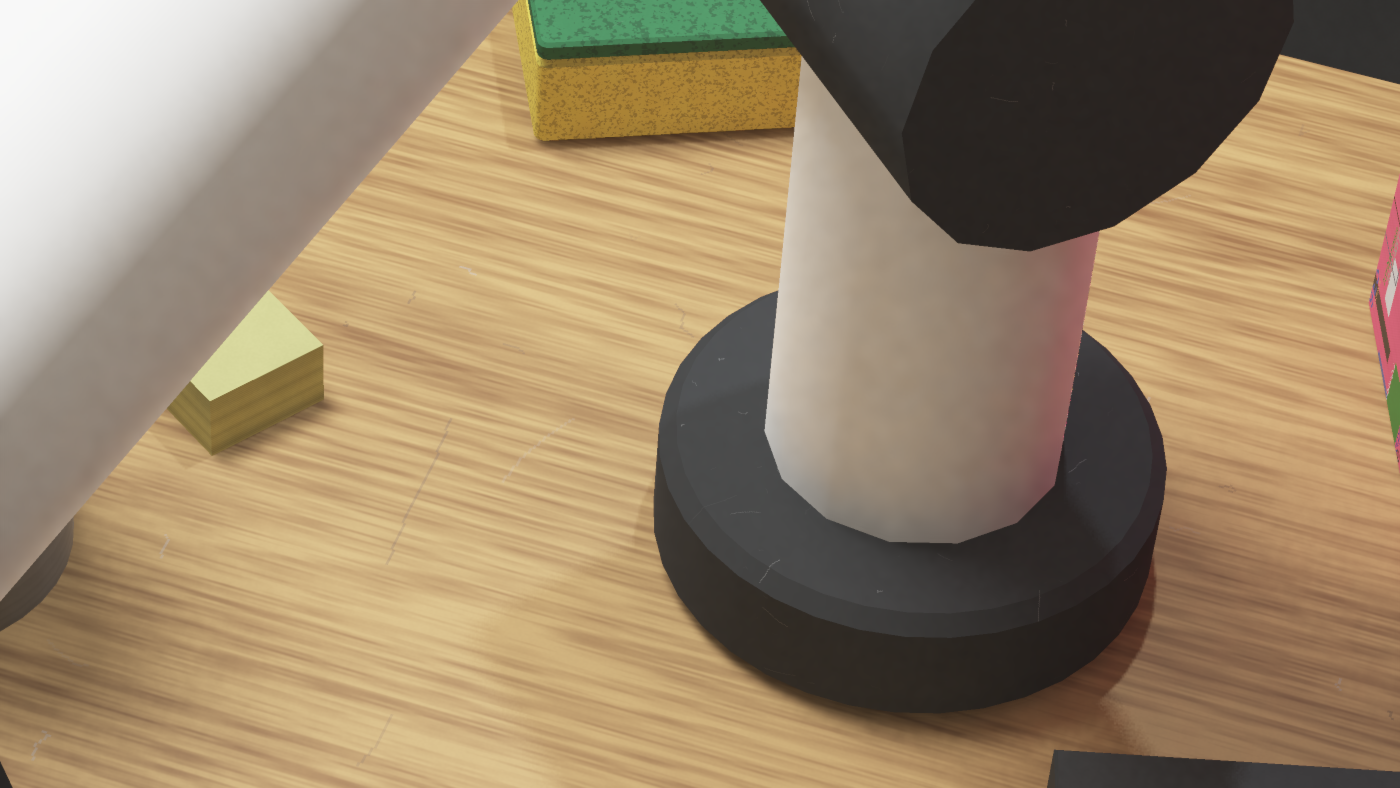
As the crow flies, the surface at (619, 104) to the surface at (1392, 378) is 8.6 inches.
Relative to the camera, the surface at (888, 437) sits at a depth of 37.2 inches.
The camera sees the surface at (619, 104) at a depth of 43.5 inches.
The range from the camera to the surface at (1380, 307) is 42.1 inches.
The estimated depth of the surface at (849, 327) from the camera is 36.5 inches.
As the crow flies, the surface at (849, 327) to the surface at (275, 358) is 6.6 inches.
